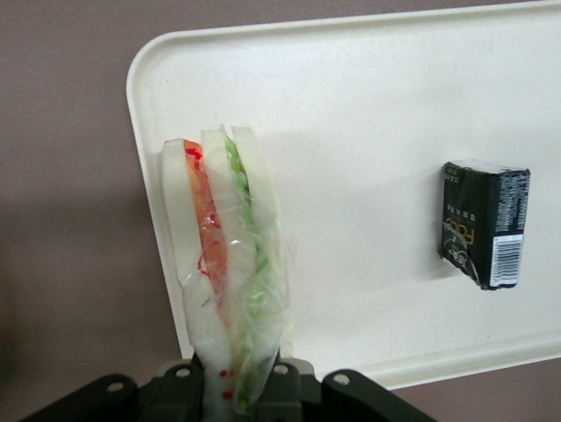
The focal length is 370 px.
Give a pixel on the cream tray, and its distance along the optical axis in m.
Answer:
(366, 123), 0.248 m

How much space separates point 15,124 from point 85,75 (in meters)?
0.052

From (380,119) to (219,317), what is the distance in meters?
0.173

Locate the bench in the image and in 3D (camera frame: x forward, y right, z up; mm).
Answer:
[58, 172], at (240, -140, 24)

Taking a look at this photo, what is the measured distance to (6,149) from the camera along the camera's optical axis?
23.3 cm

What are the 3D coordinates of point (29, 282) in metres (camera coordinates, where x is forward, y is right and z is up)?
(0.255, -0.169, -0.048)

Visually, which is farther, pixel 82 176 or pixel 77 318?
pixel 77 318

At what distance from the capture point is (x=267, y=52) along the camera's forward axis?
0.232 m

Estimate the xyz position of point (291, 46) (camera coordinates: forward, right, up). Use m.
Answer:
(0.233, 0.007, 0.102)

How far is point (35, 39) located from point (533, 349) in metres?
0.428

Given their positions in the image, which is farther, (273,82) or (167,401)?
(273,82)

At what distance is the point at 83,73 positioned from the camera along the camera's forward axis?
0.745 ft

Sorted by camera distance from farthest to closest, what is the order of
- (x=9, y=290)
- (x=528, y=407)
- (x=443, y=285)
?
(x=528, y=407), (x=443, y=285), (x=9, y=290)

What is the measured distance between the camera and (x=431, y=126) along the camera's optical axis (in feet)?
0.831

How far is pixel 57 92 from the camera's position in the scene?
0.749 feet

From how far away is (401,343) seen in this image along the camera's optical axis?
29.4 centimetres

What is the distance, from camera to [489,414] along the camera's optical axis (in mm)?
322

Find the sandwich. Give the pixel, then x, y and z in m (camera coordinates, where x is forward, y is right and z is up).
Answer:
(227, 267), at (0.150, -0.021, -0.022)

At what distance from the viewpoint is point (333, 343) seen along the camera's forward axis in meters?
0.287

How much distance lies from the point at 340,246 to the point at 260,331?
0.139 metres
